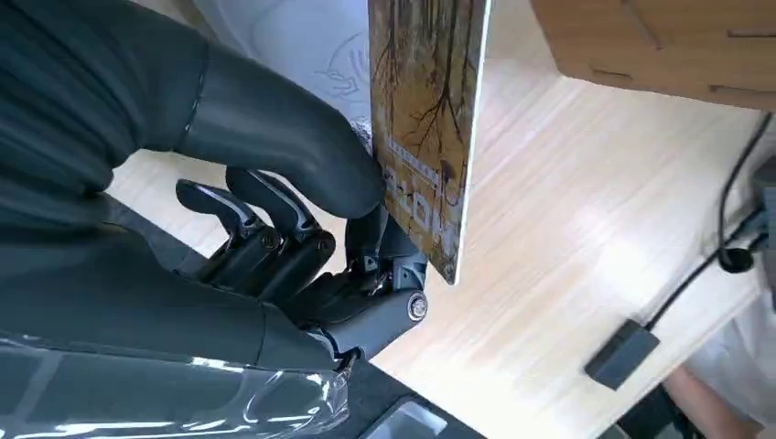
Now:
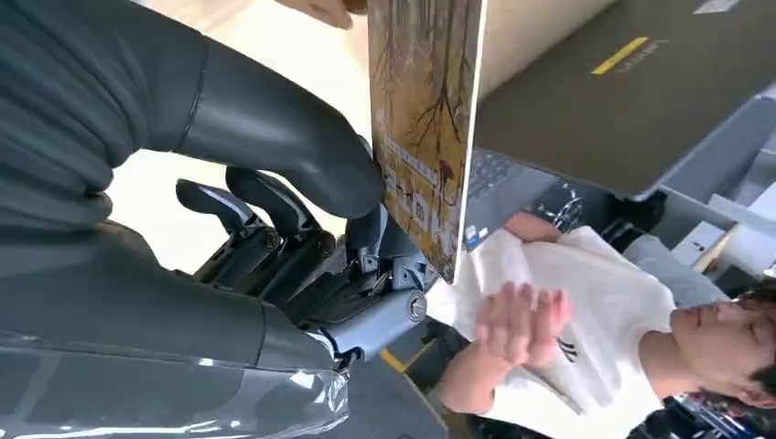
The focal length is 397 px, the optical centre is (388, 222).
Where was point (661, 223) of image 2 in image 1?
out of view
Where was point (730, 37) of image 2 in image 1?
out of view
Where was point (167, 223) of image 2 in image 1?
[452, 345]
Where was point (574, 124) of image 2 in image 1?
out of view
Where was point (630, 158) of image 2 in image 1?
out of view
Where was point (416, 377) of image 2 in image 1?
[629, 427]
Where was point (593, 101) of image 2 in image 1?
out of view
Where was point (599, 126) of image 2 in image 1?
out of view
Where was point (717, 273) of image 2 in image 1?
out of view
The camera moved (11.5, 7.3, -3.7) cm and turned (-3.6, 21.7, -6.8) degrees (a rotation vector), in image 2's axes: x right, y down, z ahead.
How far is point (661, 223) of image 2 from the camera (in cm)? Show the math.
Match in image 1: out of view, so can't triangulate
Estimated depth ~ 268.2 cm
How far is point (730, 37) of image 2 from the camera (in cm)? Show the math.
Match in image 1: out of view, so can't triangulate
Estimated depth ~ 35.4 cm
